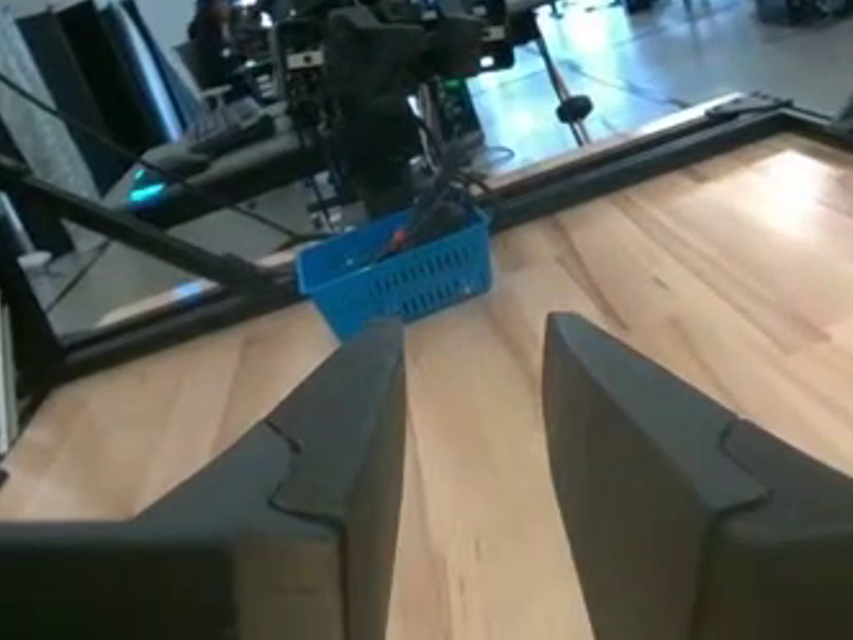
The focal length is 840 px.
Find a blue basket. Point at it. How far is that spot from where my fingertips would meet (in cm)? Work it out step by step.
Where the fingertips would meet: pixel (480, 349), depth: about 10.9 cm
Blue basket: pixel (432, 276), depth: about 63.5 cm
Ahead = object depth - fingertip depth = 63.5 - 10.9 = 52.6 cm
Right of the fingertips: about 1.5 cm
Down from the fingertips: about 3.4 cm
Distance = sqrt(ahead^2 + right^2 + down^2) = sqrt(52.6^2 + 1.5^2 + 3.4^2) = 52.7 cm
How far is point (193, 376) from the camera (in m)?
0.689
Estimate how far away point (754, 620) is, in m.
0.056
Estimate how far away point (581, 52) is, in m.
4.962
